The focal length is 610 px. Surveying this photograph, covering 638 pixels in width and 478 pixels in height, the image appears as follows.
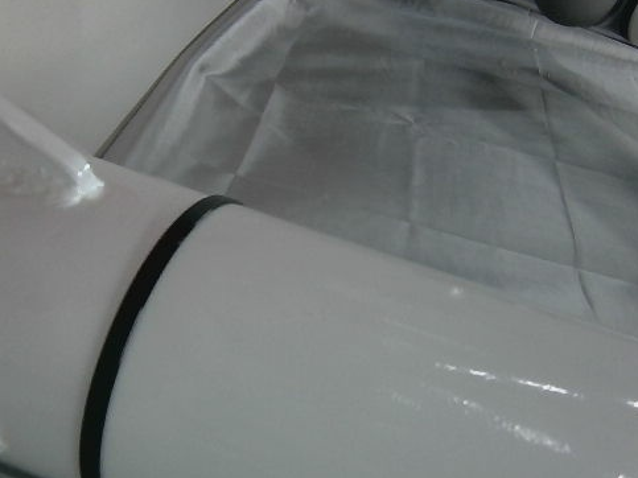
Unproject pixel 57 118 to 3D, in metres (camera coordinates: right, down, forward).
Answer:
(-0.204, -0.095, 0.468)

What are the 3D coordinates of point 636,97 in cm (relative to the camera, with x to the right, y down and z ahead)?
(50.7, -22.7, 100.6)

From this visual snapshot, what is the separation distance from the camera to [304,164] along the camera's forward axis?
660 mm

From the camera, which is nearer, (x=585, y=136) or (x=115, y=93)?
(x=115, y=93)

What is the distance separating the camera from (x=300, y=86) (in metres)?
0.775

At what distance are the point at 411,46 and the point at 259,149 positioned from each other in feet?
1.363

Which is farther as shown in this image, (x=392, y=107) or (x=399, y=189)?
(x=392, y=107)

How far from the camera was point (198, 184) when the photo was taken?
591mm

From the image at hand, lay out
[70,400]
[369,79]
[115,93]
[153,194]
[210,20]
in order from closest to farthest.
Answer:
[70,400]
[153,194]
[115,93]
[210,20]
[369,79]

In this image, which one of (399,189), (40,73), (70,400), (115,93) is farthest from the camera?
(399,189)

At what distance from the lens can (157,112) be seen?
2.010ft

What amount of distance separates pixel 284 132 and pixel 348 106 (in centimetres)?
11.9

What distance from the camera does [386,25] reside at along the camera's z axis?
99.1 cm

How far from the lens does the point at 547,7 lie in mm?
830

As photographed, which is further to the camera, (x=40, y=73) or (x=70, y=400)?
(x=40, y=73)

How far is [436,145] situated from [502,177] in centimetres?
8.6

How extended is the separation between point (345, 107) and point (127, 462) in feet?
2.083

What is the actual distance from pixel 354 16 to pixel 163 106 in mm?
469

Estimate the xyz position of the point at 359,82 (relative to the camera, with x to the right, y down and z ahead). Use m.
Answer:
(0.054, -0.209, 0.823)

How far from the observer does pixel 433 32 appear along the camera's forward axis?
3.356 ft

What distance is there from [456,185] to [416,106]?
0.167m

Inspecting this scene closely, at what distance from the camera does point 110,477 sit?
0.188 metres

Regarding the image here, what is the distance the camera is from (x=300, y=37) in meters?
0.869
